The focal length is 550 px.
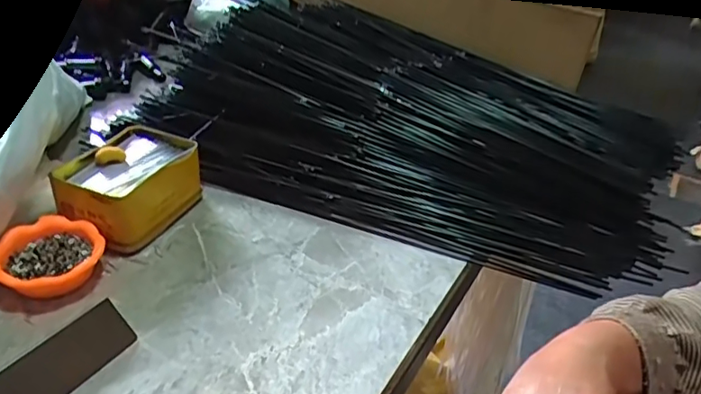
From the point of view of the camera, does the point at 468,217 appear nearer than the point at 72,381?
No

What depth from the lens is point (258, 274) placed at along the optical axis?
46.1 centimetres

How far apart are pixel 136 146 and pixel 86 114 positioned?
0.211 m

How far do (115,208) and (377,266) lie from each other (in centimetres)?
22.3

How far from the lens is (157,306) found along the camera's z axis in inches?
16.39

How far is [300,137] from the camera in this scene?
61.0 cm

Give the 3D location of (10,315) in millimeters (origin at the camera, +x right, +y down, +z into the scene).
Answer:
(-247, 86, 399)

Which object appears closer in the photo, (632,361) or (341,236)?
(632,361)

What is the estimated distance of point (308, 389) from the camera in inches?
14.45

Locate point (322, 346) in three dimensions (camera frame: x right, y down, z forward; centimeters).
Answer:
(-2.1, 11.0, 40.0)

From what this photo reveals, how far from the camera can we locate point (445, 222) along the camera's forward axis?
52.8 cm

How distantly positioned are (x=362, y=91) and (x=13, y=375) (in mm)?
463

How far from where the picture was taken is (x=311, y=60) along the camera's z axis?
695 mm

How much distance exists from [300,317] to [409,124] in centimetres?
28.9

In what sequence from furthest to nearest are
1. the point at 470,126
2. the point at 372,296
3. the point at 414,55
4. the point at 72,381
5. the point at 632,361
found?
the point at 414,55 > the point at 470,126 > the point at 372,296 > the point at 72,381 > the point at 632,361

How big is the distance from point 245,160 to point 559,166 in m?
0.334

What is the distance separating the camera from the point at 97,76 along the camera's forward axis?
749 mm

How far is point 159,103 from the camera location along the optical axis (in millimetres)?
630

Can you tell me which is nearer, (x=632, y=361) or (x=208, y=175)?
(x=632, y=361)

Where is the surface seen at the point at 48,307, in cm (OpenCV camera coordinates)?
(-22.4, 8.2, 40.7)

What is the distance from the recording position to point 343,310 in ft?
1.422

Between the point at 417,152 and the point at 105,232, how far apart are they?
1.064ft

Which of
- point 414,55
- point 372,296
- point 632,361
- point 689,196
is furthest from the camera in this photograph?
point 689,196
